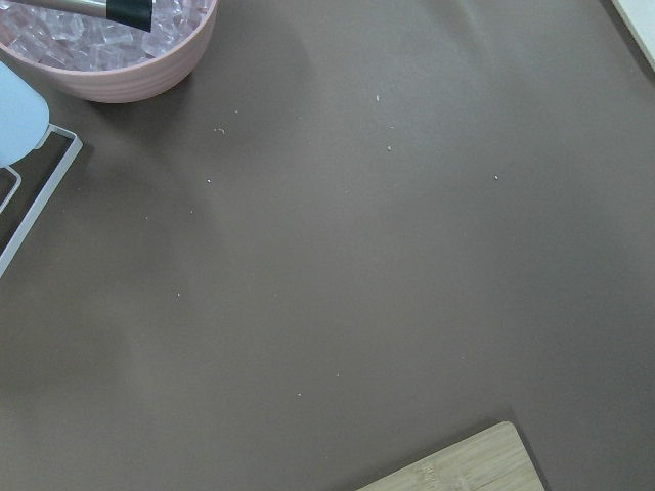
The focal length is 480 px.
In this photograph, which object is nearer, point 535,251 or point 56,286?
point 56,286

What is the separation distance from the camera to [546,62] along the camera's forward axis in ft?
1.807

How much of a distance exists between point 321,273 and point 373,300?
5.2cm

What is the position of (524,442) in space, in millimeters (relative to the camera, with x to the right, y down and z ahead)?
(168, 167, 407)

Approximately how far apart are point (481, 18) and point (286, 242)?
0.365 meters

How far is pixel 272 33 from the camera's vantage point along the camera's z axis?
0.517m

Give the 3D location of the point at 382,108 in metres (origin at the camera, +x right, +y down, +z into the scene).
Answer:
(0.057, -0.147, 0.502)

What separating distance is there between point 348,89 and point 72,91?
26.2 cm

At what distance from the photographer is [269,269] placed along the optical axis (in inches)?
16.94

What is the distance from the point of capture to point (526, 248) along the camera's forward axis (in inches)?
18.46

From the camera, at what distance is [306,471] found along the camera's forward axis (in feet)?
1.246

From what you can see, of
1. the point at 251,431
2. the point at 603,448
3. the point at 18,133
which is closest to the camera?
the point at 18,133

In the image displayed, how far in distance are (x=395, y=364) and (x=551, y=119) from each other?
32.6 cm

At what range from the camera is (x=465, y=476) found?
37.9 centimetres

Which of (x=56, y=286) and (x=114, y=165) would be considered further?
(x=114, y=165)

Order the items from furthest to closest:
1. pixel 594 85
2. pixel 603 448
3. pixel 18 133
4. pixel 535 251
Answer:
pixel 594 85 > pixel 535 251 > pixel 603 448 > pixel 18 133

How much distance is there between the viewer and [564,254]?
47.1 cm

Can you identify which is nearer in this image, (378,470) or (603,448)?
(378,470)

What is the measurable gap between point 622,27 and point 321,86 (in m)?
0.396

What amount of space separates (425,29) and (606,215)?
0.935ft

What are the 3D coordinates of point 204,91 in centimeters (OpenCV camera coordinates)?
(-12.5, -15.9, 48.3)

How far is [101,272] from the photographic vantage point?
411 mm

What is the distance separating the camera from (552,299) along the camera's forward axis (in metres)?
0.454
